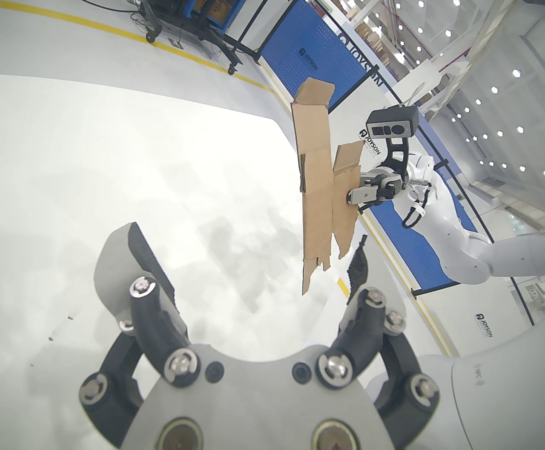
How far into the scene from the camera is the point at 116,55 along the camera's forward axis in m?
1.27

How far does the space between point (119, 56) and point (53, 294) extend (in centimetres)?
179.3

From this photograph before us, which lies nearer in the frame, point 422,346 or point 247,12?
point 422,346

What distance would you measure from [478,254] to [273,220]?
1.592ft

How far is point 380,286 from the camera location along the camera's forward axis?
91mm

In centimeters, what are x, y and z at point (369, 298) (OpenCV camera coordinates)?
(4.5, 2.9, 8.2)

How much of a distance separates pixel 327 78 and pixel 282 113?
76.8cm

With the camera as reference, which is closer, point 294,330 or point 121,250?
point 121,250

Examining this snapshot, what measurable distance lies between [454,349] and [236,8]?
543.1 centimetres

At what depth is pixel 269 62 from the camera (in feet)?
10.21

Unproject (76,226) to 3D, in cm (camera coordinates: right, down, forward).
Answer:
(-21.7, -0.2, 23.0)

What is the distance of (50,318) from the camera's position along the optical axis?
0.598 feet

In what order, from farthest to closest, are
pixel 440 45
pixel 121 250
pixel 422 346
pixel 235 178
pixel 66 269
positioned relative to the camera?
pixel 440 45 → pixel 422 346 → pixel 235 178 → pixel 66 269 → pixel 121 250

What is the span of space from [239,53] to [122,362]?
3941 mm

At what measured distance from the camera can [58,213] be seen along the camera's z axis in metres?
0.22

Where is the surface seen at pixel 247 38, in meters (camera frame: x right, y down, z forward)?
(-0.191, -2.805, 2.861)

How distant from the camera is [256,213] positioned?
0.47 m

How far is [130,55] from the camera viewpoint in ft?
4.43

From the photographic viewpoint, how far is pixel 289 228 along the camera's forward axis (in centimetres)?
54.1

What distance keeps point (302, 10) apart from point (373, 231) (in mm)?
3275

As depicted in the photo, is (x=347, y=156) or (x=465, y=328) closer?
(x=347, y=156)

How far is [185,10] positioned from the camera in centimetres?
177.8

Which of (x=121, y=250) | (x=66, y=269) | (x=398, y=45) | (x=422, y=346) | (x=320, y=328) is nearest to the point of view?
(x=121, y=250)
